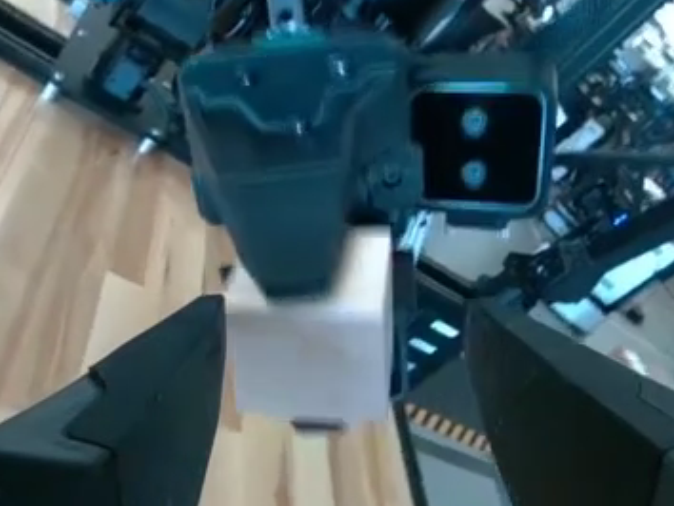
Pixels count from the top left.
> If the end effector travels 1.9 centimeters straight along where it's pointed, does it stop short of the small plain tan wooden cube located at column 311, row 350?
No
